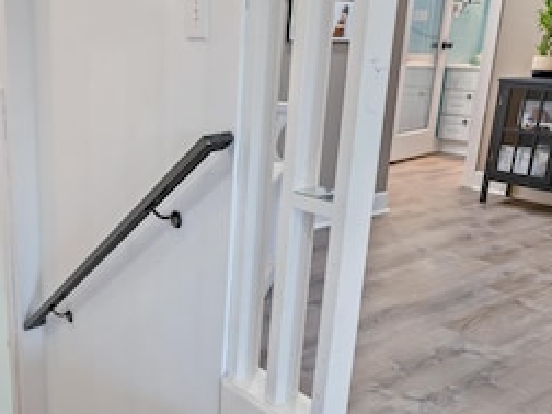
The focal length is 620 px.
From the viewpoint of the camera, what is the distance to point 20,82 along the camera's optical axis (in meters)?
2.35

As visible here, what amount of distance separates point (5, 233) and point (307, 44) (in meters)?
1.72

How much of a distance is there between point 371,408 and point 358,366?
27cm

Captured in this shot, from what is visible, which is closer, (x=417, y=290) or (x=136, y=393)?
(x=136, y=393)

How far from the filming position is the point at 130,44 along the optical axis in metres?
1.93

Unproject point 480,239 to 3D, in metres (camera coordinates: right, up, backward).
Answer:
(1.09, -0.19, -3.94)

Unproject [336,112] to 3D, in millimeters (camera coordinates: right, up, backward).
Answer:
(276, 502, -3526)

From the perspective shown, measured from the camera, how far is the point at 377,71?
4.74 feet

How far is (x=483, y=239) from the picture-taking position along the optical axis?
12.9 feet

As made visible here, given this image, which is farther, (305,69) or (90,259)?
(90,259)

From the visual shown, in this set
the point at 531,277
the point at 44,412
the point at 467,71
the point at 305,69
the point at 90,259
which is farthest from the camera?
the point at 467,71

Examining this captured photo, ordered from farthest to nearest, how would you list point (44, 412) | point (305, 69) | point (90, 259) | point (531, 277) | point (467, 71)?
1. point (467, 71)
2. point (531, 277)
3. point (44, 412)
4. point (90, 259)
5. point (305, 69)

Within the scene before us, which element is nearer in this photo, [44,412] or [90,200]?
[90,200]

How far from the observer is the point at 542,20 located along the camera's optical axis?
469 centimetres

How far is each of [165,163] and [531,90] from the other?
11.1 ft

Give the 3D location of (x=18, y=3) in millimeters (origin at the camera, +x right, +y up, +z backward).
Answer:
(-1008, 808, -2282)

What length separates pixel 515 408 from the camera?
85.3 inches

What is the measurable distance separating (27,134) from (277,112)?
50.4 inches

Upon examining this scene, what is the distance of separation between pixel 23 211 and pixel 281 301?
4.51ft

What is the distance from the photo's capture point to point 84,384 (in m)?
2.48

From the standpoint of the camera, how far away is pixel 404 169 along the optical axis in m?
5.85

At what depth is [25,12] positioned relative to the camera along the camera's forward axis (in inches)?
90.6

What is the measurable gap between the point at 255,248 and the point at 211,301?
0.74ft
